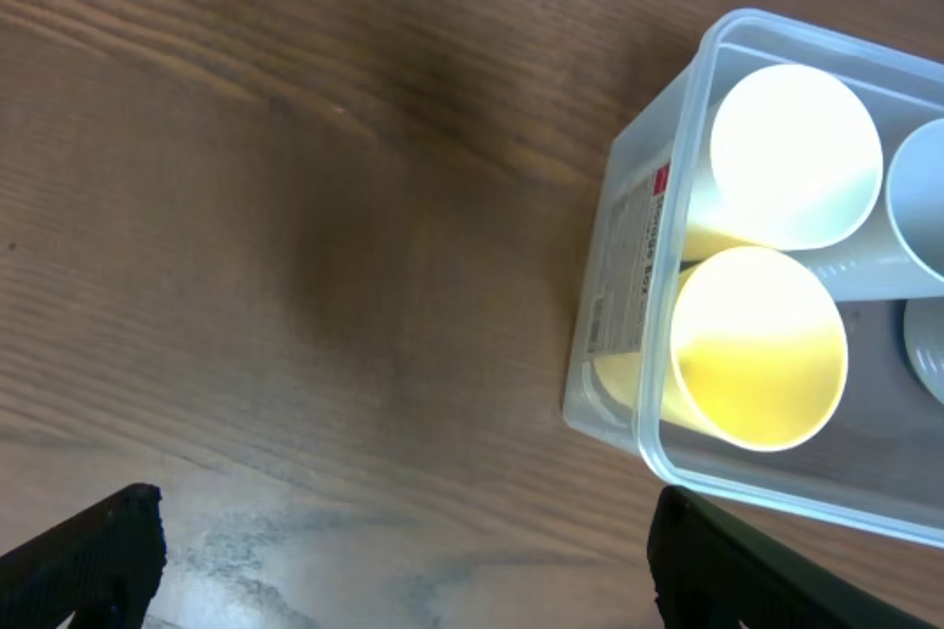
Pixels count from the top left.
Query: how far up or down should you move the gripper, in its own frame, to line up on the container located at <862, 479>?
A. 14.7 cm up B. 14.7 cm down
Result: B
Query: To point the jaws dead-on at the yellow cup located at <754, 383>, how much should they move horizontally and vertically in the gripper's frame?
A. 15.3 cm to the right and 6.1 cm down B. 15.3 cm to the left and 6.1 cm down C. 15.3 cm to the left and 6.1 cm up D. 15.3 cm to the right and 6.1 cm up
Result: A
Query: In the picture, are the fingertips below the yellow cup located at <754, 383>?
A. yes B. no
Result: A
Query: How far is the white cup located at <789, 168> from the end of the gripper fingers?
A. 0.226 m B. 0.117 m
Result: A
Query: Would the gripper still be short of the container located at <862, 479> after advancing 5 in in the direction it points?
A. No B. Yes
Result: B
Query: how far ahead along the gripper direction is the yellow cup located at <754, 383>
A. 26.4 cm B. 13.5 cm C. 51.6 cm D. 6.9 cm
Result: B
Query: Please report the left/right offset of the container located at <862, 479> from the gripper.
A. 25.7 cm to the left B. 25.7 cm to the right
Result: B
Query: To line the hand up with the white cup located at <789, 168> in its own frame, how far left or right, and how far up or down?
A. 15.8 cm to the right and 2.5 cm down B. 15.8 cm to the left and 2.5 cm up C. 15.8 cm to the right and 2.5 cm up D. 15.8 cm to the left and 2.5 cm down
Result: C
